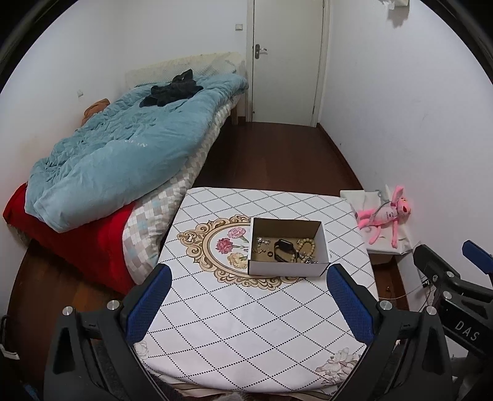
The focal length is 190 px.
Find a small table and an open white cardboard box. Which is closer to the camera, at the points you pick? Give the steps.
Small table: at (246, 324), depth ≈ 34.5 cm
Open white cardboard box: at (320, 234), depth ≈ 44.4 cm
Compare the depths: 34.5 < 44.4
Closer to the camera: small table
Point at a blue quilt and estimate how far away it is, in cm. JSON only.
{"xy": [117, 148], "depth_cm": 48.8}
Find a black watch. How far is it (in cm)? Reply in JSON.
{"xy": [285, 248], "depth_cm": 47.1}
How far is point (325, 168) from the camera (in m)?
1.577
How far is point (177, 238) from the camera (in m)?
0.495
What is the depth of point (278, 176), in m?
1.462
